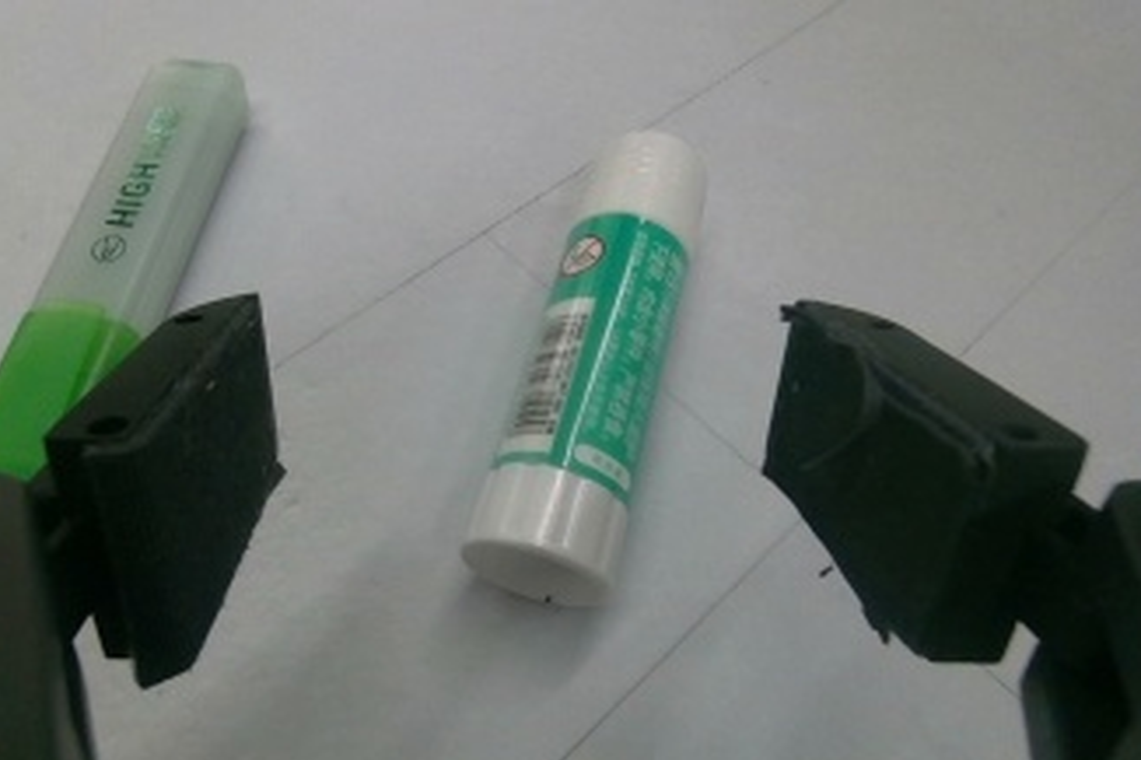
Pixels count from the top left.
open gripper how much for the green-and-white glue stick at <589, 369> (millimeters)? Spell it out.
twenty-two millimetres
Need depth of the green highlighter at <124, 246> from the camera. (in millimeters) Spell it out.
one hundred fifty-five millimetres
